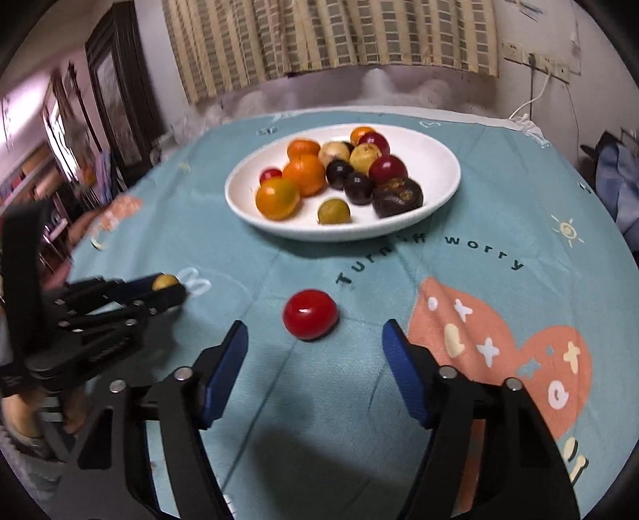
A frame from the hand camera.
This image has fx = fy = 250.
<question>Please report the distance between the lens and the orange fruit seen at (304, 170).</question>
<answer>23 centimeters</answer>
<question>Tell me how far it is between the red fruit seen at (311, 315) and the white plate seen at (429, 161).</question>
<answer>23 centimeters</answer>
<question>Depth to the white plate, please.</question>
<answer>25 centimeters</answer>
<question>Could you check which is nearer to the camera, the red fruit seen at (311, 315) or the yellow-orange tomato seen at (278, 195)?</question>
<answer>the red fruit</answer>
